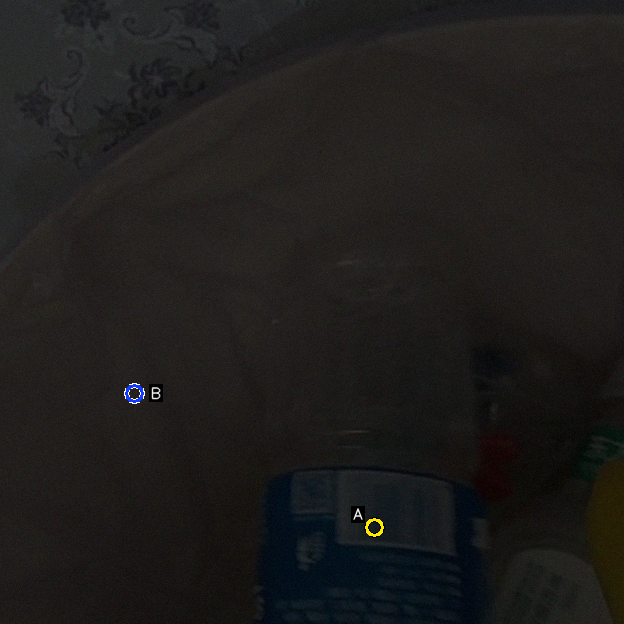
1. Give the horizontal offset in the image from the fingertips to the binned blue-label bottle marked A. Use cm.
4.1 cm to the right.
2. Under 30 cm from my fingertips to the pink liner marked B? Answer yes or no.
Yes.
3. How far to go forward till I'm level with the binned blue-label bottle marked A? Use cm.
~7.0 cm.
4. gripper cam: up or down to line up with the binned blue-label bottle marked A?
Down.
